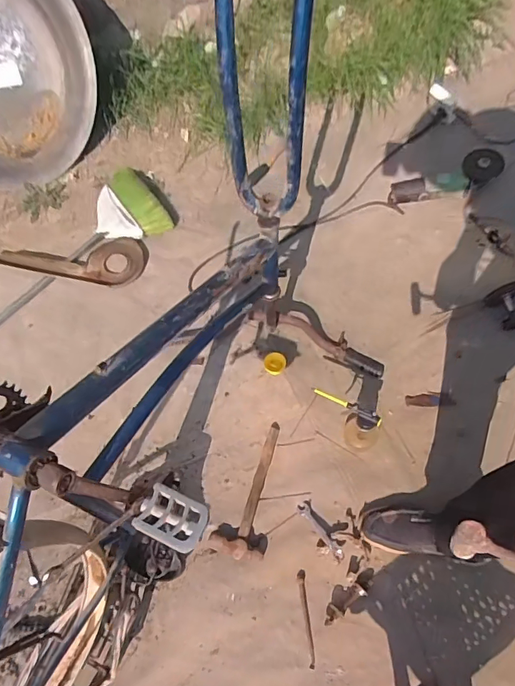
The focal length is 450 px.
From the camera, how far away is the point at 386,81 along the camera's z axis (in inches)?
64.89

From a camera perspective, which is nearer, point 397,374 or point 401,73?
point 397,374

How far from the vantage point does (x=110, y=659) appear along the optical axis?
29.82 inches

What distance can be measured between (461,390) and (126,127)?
1.358m

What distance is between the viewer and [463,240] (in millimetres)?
1318

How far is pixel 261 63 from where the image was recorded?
5.964 ft

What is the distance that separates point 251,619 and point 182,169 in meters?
1.465

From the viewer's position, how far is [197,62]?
174.2cm

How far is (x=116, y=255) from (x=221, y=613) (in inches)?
40.00

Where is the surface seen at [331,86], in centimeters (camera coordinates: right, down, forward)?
(21.5, -72.8, 163.9)

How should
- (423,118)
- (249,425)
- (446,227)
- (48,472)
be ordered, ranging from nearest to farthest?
1. (48,472)
2. (249,425)
3. (446,227)
4. (423,118)

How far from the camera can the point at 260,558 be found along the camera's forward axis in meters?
0.902

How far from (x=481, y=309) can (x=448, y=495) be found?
469 millimetres

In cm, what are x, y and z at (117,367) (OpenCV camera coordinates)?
(-17.4, 3.9, 55.5)

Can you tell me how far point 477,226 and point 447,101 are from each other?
1.510 ft

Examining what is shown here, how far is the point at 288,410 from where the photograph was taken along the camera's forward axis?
3.603ft

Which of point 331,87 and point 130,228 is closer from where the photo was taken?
point 130,228

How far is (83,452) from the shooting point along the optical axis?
1.062 m

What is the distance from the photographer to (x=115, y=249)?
4.597 feet

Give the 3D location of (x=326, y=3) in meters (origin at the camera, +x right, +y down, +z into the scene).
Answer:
(0.233, -1.144, 2.000)

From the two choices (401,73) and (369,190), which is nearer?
(369,190)

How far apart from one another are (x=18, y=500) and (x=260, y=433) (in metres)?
0.702

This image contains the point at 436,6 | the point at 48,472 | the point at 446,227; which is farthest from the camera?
the point at 436,6
